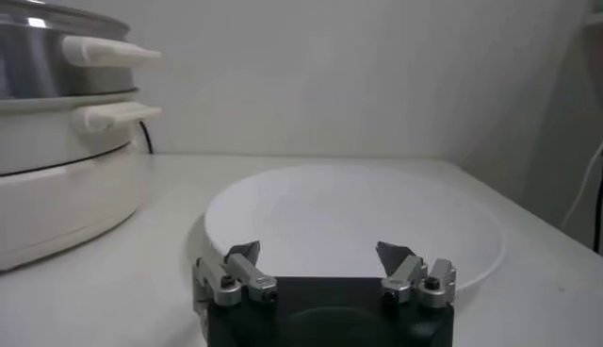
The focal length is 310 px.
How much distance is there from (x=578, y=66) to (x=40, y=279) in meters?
0.896

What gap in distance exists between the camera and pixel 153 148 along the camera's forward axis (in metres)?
0.663

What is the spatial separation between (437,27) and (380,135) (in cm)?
22.8

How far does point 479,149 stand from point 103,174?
0.684 m

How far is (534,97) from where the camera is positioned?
626mm

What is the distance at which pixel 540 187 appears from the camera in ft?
2.281

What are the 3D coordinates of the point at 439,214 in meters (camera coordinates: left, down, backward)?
(-0.166, 0.049, -0.379)

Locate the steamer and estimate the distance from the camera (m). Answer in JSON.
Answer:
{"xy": [349, 217], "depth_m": 0.391}

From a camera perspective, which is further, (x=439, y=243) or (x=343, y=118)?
(x=343, y=118)

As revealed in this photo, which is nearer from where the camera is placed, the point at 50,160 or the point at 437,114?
the point at 50,160

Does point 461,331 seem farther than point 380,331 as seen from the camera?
Yes

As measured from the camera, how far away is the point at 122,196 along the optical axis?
0.352m

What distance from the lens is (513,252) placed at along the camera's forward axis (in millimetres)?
327

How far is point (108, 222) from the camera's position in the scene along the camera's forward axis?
335 mm

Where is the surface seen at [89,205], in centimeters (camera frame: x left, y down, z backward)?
(21.8, 3.1, -31.0)

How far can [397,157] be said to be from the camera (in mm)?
673

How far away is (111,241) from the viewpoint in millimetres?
328

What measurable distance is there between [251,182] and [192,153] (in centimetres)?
30.7
